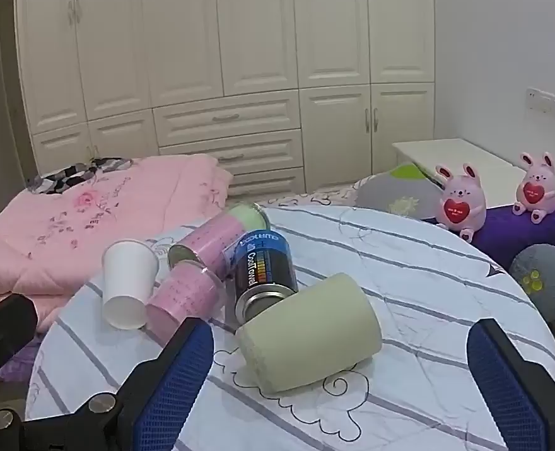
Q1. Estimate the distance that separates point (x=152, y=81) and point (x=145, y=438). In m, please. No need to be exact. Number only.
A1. 2.07

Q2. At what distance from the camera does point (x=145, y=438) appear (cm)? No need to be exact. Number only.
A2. 7

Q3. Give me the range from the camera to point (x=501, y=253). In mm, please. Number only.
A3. 757

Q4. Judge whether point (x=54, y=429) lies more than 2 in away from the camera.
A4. Yes.

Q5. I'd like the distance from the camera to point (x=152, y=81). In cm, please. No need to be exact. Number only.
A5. 188

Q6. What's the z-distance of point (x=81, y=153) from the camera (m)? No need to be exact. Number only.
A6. 1.98

